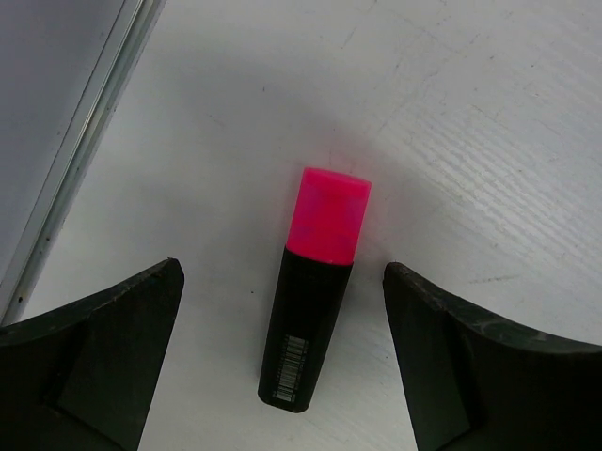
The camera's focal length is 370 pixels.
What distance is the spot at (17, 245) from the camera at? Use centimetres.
Around 18.6 cm.
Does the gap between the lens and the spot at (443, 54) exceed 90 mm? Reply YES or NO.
YES
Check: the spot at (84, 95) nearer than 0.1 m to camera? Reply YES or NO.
NO
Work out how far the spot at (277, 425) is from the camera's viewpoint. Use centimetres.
Roughly 17.6 cm.
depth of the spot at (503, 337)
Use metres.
It's 0.074 m away.
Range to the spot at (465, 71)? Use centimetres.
The depth is 12.9 cm.
